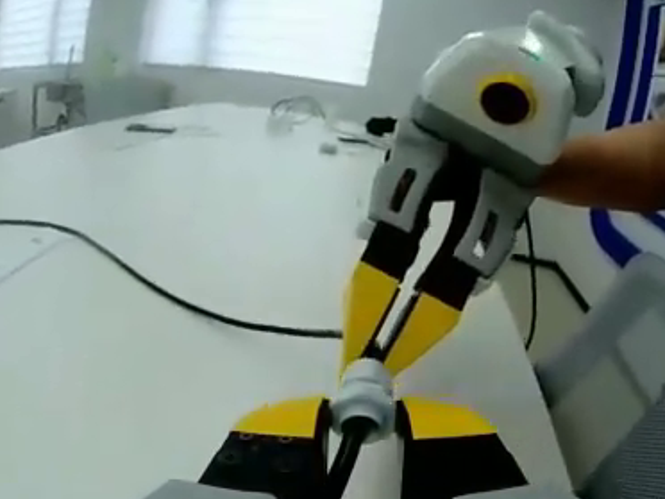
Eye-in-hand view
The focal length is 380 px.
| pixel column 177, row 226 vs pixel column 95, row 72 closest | pixel column 177, row 226 |
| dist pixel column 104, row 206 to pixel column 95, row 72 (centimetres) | 303.4 |
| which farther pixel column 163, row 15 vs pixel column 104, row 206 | pixel column 163, row 15 |
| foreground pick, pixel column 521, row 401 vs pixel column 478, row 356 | pixel column 521, row 401 |
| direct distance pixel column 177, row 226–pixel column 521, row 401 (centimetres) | 47.9 |
